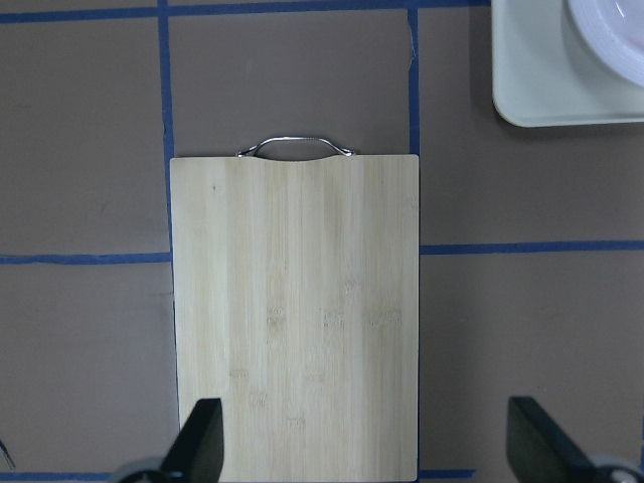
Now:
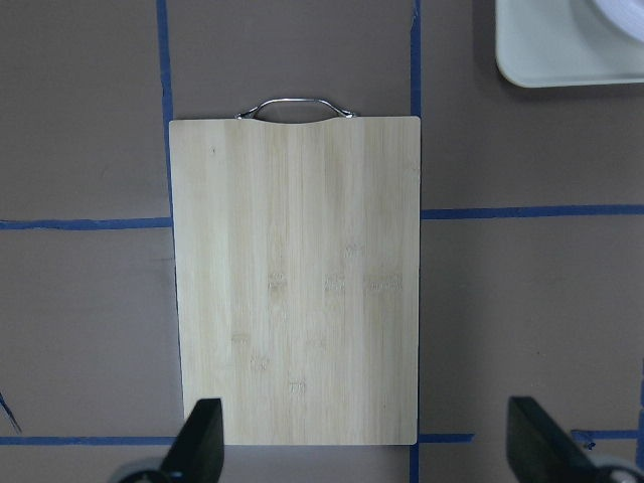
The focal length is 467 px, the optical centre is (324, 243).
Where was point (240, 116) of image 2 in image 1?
[241, 154]
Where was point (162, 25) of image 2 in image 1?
[164, 64]
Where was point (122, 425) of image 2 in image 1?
[118, 460]
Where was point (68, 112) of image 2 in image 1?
[70, 148]
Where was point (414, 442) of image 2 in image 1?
[414, 478]
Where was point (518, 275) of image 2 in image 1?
[517, 310]
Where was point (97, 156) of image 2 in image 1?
[97, 191]
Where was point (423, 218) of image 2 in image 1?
[422, 254]
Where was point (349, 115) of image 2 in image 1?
[349, 153]
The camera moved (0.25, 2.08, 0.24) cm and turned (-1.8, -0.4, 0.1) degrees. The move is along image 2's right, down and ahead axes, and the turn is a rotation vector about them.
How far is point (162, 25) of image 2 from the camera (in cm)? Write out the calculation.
Match in image 1: (164, 64)
Lens distortion: small
With the camera's turn undone = (164, 64) rotated by (1.8, 0.4, -0.1) degrees = (165, 48)
Parallax in y = 48 − 25 = 23 px
Pixels from centre = 48 − 243 = -195 px
Depth = (focal length × move down − pixels from centre × move ahead) ÷ parallax = (467 × 2.08 − (-195) × 0.24) ÷ 23 = (971.36 − (-46.8)) ÷ 23 = 1018.16 ÷ 23 = 44.3 cm
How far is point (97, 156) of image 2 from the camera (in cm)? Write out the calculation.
Match in image 1: (97, 191)
Lens distortion: small
With the camera's turn undone = (97, 191) rotated by (1.8, 0.4, -0.1) degrees = (100, 177)
Parallax in y = 177 − 156 = 21 px
Pixels from centre = 177 − 243 = -66 px
Depth = (focal length × move down − pixels from centre × move ahead) ÷ parallax = (467 × 2.08 − (-66) × 0.24) ÷ 21 = (971.36 − (-15.84)) ÷ 21 = 987.2 ÷ 21 = 47.0 cm
